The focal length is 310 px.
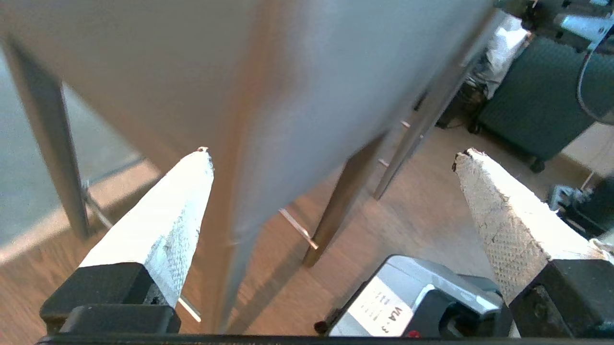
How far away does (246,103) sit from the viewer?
0.560ft

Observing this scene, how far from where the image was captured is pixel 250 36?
0.487ft

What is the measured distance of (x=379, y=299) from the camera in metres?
0.585

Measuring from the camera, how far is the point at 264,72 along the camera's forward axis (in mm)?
158

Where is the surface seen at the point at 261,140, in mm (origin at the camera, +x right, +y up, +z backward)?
(-30, 23, -192)

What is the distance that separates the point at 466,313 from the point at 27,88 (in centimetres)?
81.1

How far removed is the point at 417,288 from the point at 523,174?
3.935 feet

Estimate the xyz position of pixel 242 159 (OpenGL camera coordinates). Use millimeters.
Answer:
(-44, 12, -200)

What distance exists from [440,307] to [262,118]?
55.6 cm

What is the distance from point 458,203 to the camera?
129.8 centimetres

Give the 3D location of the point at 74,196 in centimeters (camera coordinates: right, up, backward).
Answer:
(-47.9, -3.8, -62.1)

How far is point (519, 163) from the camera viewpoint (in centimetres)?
148.5

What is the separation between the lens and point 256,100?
16.9cm

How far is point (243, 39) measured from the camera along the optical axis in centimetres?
15.2

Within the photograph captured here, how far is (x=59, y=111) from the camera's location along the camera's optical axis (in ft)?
1.636
